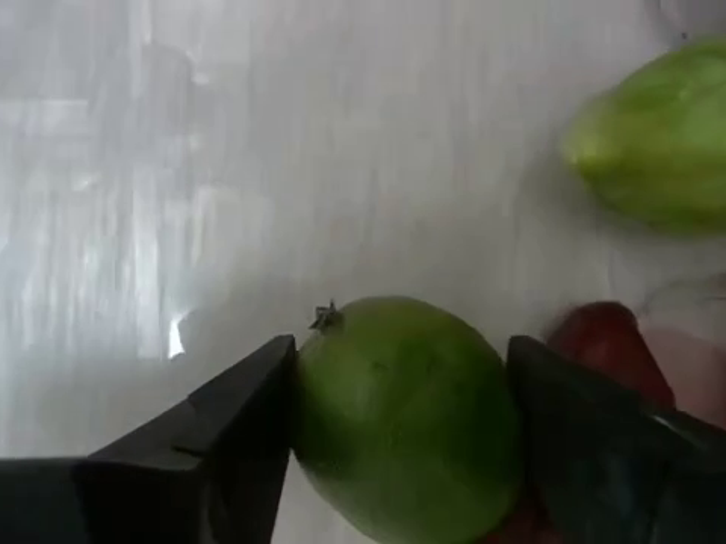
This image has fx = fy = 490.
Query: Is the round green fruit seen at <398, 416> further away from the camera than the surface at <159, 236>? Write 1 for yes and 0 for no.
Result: 0
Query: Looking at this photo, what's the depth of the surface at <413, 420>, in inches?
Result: 3.3 in
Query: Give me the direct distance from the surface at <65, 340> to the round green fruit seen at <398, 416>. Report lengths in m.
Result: 0.083 m
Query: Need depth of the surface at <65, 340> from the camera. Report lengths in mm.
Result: 114 mm
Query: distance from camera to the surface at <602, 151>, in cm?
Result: 11.5 cm
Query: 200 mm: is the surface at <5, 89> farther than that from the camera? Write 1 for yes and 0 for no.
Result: 0
